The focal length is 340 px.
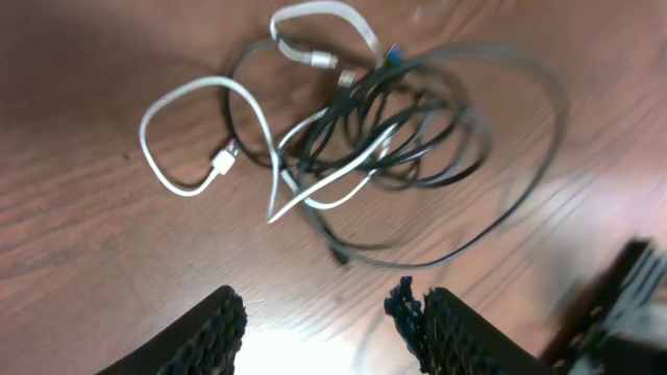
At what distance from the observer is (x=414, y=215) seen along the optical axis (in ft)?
1.134

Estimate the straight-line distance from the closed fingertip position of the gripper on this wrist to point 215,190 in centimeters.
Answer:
20.3

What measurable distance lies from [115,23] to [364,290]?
300 mm

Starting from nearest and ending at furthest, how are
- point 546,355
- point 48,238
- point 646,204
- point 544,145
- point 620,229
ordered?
point 48,238
point 546,355
point 544,145
point 620,229
point 646,204

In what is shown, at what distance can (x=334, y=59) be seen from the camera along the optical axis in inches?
12.88

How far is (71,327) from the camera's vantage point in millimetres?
225

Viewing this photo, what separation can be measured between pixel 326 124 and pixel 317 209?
3.08 inches

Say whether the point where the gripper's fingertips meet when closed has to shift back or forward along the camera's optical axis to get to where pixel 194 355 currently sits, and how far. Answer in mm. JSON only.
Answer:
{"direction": "back", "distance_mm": 30}

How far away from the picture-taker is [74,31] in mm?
243

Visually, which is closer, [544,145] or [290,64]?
[290,64]

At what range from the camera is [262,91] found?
29.5 centimetres

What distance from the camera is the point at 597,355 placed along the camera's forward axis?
38.8cm

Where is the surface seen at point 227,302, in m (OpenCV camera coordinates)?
(-0.027, 0.028, 0.084)

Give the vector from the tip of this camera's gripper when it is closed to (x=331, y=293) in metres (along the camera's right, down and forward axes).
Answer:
(-0.003, 0.060, 0.207)

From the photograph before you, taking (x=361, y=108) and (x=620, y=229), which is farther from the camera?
(x=620, y=229)

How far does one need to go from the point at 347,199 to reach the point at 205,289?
0.466 feet

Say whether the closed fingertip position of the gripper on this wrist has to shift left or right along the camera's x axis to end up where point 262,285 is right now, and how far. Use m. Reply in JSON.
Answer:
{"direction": "left", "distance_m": 0.060}

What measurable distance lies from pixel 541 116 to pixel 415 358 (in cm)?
34.4

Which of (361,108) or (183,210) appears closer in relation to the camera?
(183,210)

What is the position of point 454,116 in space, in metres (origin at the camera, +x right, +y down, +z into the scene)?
(0.134, -0.081, 0.381)

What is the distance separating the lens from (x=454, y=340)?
7.6cm

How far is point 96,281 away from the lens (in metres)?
0.233

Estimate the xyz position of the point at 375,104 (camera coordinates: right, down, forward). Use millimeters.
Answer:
(40, -83, 340)

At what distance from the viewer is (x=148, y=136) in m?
0.256

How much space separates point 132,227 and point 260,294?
0.109 meters

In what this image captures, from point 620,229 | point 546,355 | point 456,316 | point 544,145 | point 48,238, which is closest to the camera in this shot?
point 456,316

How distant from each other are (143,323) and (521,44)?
0.519m
